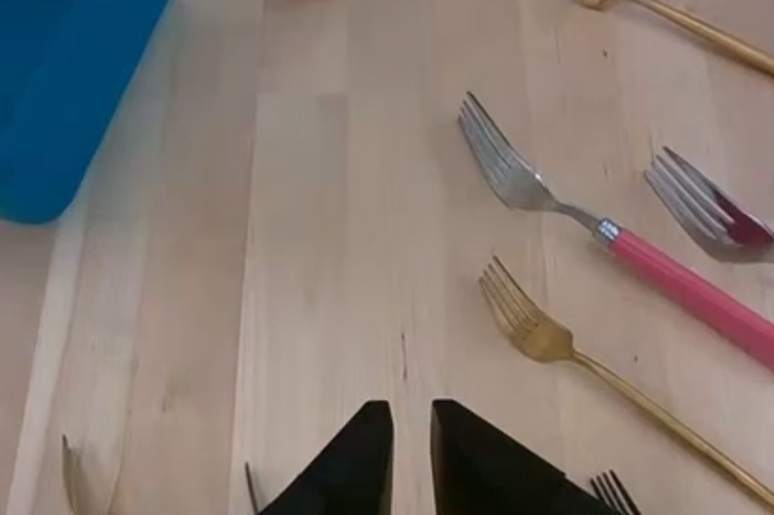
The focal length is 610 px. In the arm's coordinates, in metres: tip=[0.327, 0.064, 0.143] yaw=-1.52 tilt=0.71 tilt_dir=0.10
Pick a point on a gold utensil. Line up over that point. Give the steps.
Gold utensil: pixel (540, 337)
Going straight down, the gripper lands at: (390, 493)
Error right in the picture ≈ 0.065 m
Error up in the picture ≈ 0.063 m
Picture right, in the arm's axes = (cos(yaw), sin(yaw)) = (cos(-1.52), sin(-1.52)) = (0.051, -0.999)
Picture up, in the arm's axes = (-sin(yaw), cos(yaw)) = (0.999, 0.051)
Move = error right × picture right + error up × picture up = 0.065 × (0.051, -0.999) + 0.063 × (0.999, 0.051) = (0.066, -0.062) m
New position = tip + move = (0.327, 0.064) + (0.066, -0.062) = (0.393, 0.002) m
Distance to move = √(0.066² + (-0.062)²) = 0.091 m
Lined up already (within 0.02 m)? 0.091 ≥ 0.02, so no
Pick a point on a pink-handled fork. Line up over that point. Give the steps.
Pink-handled fork: pixel (724, 228)
Going straight down, the gripper lands at: (390, 493)
Error right in the picture ≈ 0.151 m
Error up in the picture ≈ 0.112 m
Picture right, in the arm's axes = (cos(yaw), sin(yaw)) = (cos(-1.52), sin(-1.52)) = (0.051, -0.999)
Picture up, in the arm's axes = (-sin(yaw), cos(yaw)) = (0.999, 0.051)
Move = error right × picture right + error up × picture up = 0.151 × (0.051, -0.999) + 0.112 × (0.999, 0.051) = (0.120, -0.145) m
New position = tip + move = (0.327, 0.064) + (0.120, -0.145) = (0.447, -0.081) m
Distance to move = √(0.120² + (-0.145)²) = 0.188 m
Lined up already (within 0.02 m)? 0.188 ≥ 0.02, so no
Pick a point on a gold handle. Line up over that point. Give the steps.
Gold handle: pixel (724, 40)
Going straight down, the gripper lands at: (390, 493)
Error right in the picture ≈ 0.180 m
Error up in the picture ≈ 0.227 m
Picture right, in the arm's axes = (cos(yaw), sin(yaw)) = (cos(-1.52), sin(-1.52)) = (0.051, -0.999)
Picture up, in the arm's axes = (-sin(yaw), cos(yaw)) = (0.999, 0.051)
Move = error right × picture right + error up × picture up = 0.180 × (0.051, -0.999) + 0.227 × (0.999, 0.051) = (0.236, -0.168) m
New position = tip + move = (0.327, 0.064) + (0.236, -0.168) = (0.563, -0.104) m
Distance to move = √(0.236² + (-0.168)²) = 0.290 m
Lined up already (within 0.02 m)? 0.290 ≥ 0.02, so no
